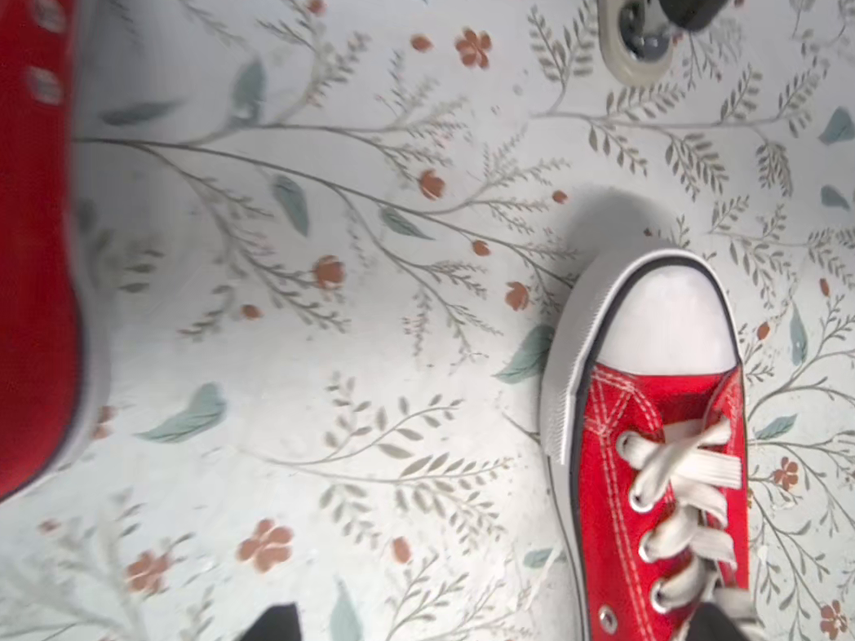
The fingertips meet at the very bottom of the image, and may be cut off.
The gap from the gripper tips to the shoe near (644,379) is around 12 centimetres.
